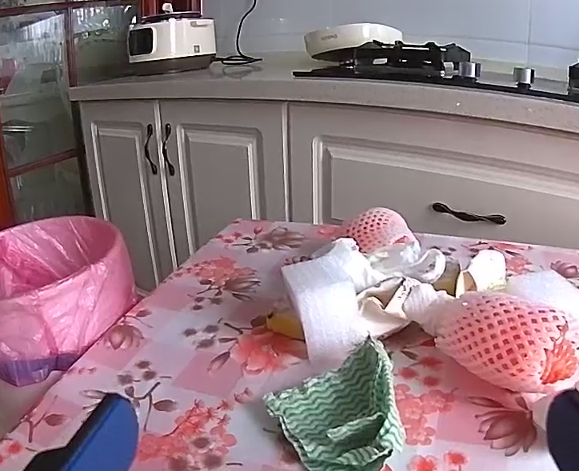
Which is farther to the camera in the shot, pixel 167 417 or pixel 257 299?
pixel 257 299

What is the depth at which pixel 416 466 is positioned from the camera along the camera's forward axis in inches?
12.26

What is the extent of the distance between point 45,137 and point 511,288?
4.919 ft

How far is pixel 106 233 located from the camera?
58.1cm

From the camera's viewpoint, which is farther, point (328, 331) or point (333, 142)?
point (333, 142)

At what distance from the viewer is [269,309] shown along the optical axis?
1.719ft

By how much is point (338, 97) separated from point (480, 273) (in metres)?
0.472

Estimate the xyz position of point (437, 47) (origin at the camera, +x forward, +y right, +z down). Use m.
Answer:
(0.918, 0.292, -0.385)

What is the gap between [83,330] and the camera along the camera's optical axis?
469 millimetres

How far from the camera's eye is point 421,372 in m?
0.409

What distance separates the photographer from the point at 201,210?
1.184 m

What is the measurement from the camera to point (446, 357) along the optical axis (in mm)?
425

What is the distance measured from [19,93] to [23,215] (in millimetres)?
388

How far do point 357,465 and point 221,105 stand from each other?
0.869 meters

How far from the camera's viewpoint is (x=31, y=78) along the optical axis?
1366 mm

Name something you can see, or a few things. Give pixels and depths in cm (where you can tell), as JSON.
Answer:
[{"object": "glass sliding door", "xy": [49, 13]}, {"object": "pink liner", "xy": [37, 293], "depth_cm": 42.3}, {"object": "pink foam fruit net", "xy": [505, 341]}, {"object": "counter", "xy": [505, 109], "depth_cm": 67.4}, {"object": "green wavy cloth", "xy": [345, 425], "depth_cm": 31.4}]

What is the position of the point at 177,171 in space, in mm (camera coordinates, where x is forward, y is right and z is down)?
(1182, -274, -157)

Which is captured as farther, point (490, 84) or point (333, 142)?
point (333, 142)
